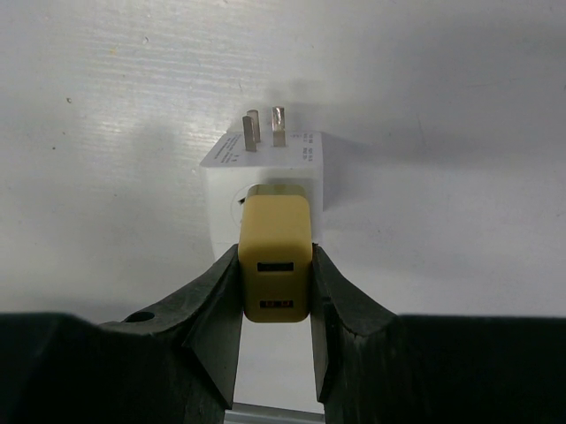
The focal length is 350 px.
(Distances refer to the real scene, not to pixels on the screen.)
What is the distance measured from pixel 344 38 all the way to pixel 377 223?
11.7 cm

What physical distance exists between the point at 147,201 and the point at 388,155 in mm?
163

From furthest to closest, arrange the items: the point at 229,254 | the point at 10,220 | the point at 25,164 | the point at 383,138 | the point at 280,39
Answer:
the point at 10,220 > the point at 25,164 > the point at 383,138 > the point at 280,39 > the point at 229,254

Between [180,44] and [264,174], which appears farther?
[180,44]

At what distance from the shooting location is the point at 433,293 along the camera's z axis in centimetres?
26.1

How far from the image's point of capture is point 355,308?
7.9 cm

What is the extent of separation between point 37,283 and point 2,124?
0.436 ft

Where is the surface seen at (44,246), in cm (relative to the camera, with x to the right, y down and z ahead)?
(-18.8, 2.8, 26.3)

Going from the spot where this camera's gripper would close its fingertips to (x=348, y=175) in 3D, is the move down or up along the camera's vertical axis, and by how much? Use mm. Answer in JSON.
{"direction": "up", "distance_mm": 40}

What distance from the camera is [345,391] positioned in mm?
30

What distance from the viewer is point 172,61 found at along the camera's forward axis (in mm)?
194

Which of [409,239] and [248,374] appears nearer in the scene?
[248,374]

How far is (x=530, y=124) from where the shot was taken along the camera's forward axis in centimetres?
19.8

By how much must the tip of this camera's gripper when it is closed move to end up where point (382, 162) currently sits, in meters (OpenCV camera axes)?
(0.062, -0.048, 0.065)

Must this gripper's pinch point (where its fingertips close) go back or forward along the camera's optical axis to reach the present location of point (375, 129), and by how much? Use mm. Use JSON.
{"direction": "forward", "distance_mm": 56}

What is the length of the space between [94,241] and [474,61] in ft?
0.907

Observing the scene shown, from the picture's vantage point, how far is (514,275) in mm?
248

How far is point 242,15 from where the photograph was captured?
180 mm

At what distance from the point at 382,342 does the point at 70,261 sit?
29.9cm

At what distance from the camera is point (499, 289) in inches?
10.04

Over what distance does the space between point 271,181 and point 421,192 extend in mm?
114

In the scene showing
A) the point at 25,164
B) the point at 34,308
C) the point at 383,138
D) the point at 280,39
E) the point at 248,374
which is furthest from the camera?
the point at 34,308

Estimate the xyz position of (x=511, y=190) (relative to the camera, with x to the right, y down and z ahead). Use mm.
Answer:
(140, -13, 218)

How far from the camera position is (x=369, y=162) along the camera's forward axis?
0.705 feet

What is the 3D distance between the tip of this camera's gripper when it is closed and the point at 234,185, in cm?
3.6

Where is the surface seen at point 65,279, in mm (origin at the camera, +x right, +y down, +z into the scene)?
(-182, 56, 278)
